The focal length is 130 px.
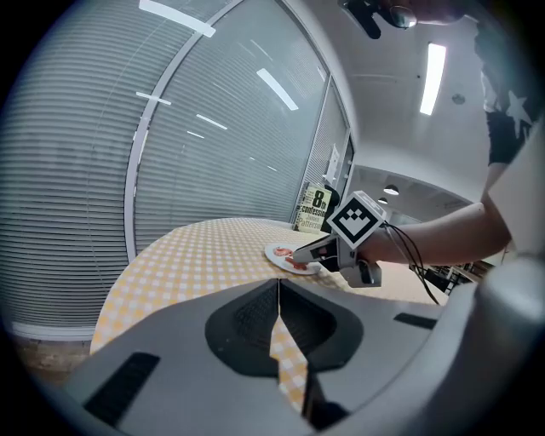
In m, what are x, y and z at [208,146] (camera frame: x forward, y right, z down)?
(0.477, -0.280, -0.304)

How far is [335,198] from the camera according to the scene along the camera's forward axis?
122.3 cm

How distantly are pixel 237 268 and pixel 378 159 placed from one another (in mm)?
3382

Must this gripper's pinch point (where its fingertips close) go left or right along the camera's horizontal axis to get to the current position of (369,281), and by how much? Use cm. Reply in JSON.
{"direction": "right", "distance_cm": 16.0}

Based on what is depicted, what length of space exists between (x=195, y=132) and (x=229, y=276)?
545 millimetres

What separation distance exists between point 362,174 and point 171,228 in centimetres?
384.1

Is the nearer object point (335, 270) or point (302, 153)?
point (335, 270)

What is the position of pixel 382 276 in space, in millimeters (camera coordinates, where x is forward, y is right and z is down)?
(340, 373, 201)

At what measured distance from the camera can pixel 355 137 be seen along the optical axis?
2092mm

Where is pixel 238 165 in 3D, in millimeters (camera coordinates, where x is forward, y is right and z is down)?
(622, -179, -268)

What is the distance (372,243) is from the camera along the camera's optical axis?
0.187 metres

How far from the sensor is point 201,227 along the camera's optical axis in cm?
36.3

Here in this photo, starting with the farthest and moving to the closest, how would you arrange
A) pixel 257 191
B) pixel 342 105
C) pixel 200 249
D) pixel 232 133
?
pixel 342 105 > pixel 257 191 > pixel 232 133 > pixel 200 249

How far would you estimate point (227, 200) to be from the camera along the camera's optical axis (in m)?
0.644

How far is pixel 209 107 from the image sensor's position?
40.9 centimetres

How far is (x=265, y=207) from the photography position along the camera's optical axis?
87.5cm

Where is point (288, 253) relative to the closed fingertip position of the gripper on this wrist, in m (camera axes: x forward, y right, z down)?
(0.238, 0.032, 0.046)

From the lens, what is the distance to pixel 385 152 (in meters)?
2.118

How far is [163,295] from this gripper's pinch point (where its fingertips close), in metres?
0.158

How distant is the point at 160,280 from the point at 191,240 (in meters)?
0.145

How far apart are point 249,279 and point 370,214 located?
0.726ft

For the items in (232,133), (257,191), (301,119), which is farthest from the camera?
(301,119)

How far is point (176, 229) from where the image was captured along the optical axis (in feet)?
0.983

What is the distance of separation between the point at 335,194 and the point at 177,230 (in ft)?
4.256

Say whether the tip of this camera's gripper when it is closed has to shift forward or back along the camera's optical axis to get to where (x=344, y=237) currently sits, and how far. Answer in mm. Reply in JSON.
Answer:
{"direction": "forward", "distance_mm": 77}

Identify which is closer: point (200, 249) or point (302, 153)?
point (200, 249)

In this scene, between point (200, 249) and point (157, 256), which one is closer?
point (157, 256)
